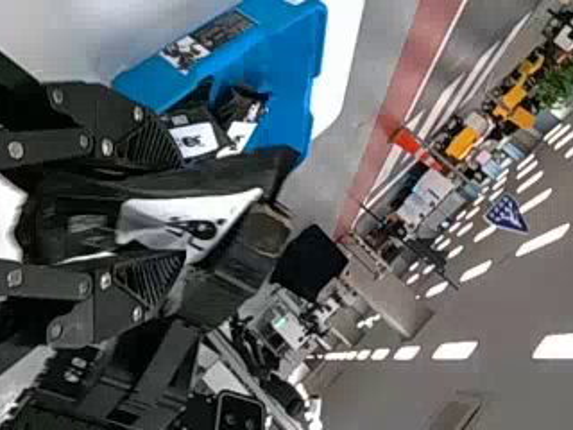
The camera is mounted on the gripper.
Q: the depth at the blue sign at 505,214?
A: About 411.3 cm.
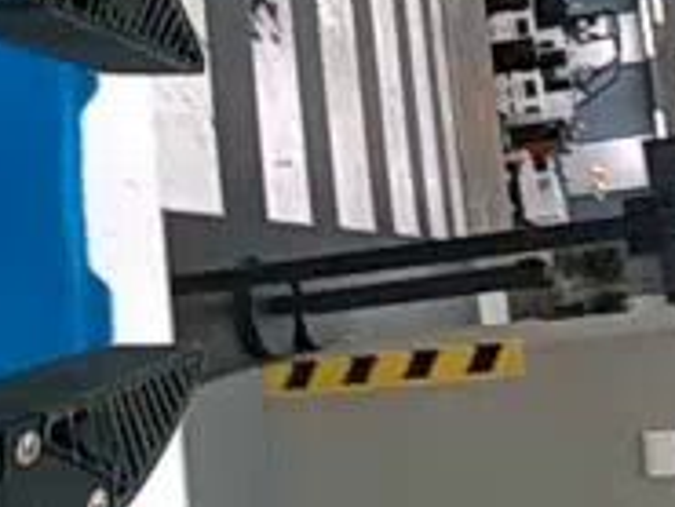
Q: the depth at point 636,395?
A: About 214.7 cm.
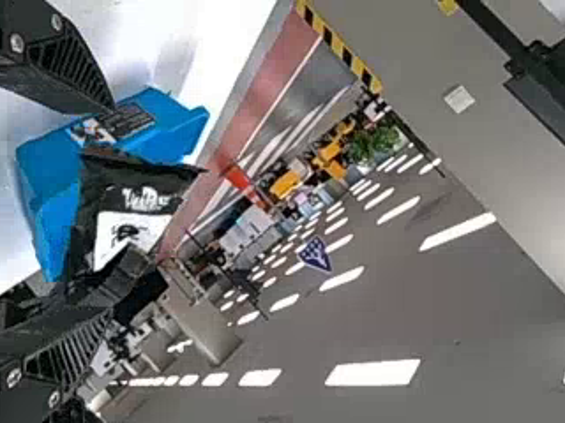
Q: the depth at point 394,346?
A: About 365.5 cm.
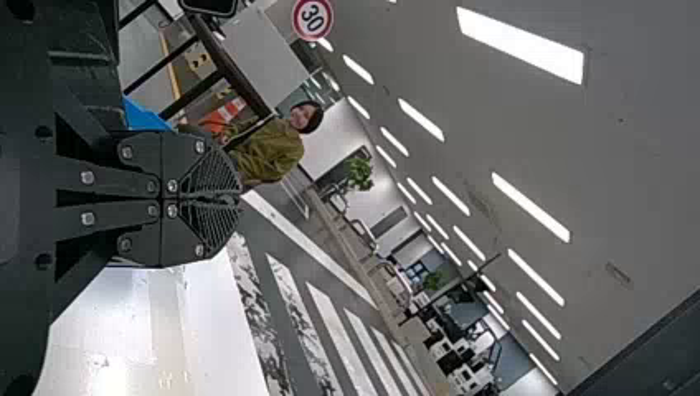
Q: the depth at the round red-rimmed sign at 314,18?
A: About 362.4 cm.
